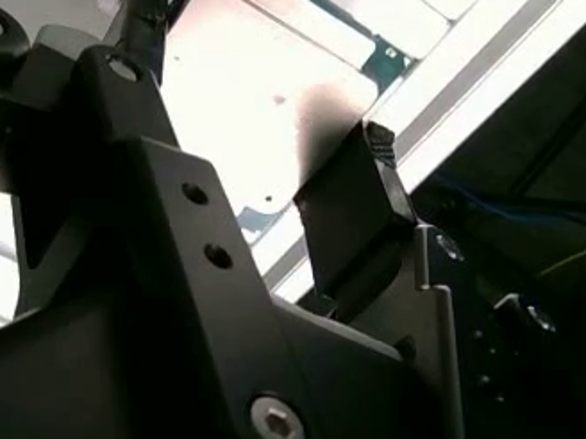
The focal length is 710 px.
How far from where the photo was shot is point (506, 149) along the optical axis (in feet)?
4.143

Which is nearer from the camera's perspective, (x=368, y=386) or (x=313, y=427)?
(x=313, y=427)

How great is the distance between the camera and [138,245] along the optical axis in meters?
0.086

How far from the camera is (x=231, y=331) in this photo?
0.077m

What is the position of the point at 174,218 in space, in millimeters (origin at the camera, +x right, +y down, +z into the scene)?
(-15, 0, 86)

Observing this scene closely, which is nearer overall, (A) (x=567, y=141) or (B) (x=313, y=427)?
(B) (x=313, y=427)

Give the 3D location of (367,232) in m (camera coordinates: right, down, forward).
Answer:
(0.014, 0.003, 0.144)

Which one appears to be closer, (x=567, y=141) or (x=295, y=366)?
(x=295, y=366)

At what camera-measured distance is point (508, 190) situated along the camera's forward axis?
1.316 m

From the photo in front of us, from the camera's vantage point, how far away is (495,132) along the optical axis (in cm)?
124.3

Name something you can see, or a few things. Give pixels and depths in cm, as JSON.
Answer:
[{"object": "cpu", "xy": [279, 68], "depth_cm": 15.3}]

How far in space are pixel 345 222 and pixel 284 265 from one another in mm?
165

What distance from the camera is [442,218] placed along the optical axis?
1346 mm

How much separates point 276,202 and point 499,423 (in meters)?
0.087

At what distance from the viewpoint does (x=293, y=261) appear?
12.46 inches

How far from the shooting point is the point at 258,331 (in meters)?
0.080

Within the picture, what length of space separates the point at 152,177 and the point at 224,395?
33 millimetres
